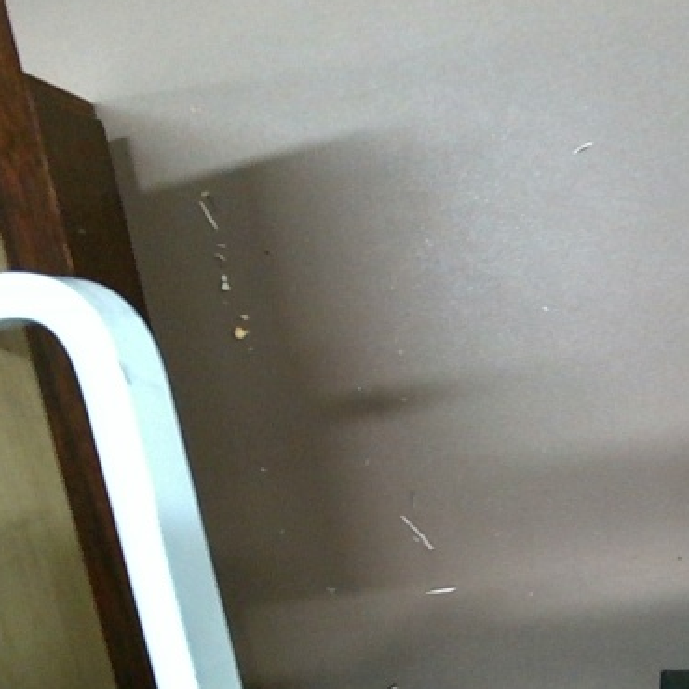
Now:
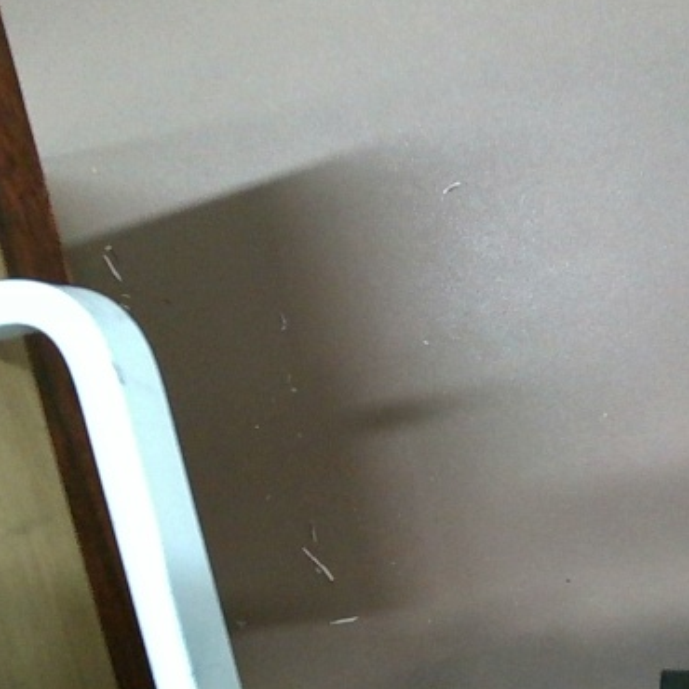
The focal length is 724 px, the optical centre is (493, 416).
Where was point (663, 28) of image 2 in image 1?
out of view
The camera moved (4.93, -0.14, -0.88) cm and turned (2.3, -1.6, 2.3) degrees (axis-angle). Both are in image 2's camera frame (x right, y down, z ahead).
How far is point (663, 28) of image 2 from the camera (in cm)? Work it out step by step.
Match in image 1: out of view, so can't triangulate
Depth by eye ≈ 24.0 cm
